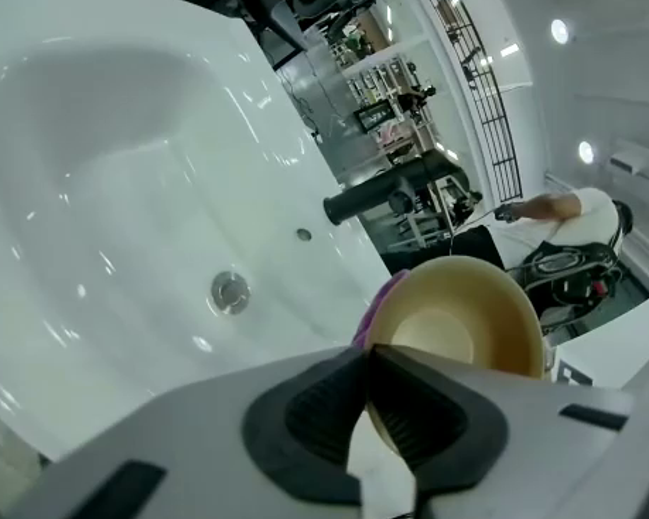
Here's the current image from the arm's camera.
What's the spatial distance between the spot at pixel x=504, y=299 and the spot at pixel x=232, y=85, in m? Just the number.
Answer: 0.346
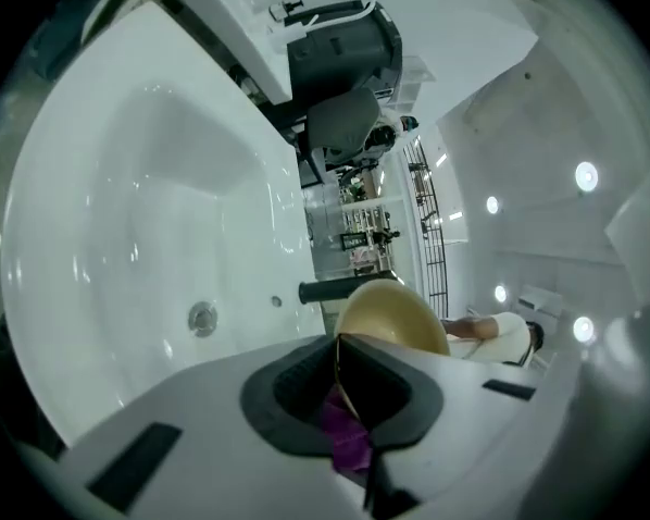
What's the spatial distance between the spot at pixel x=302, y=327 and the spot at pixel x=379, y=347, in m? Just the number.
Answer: 0.242
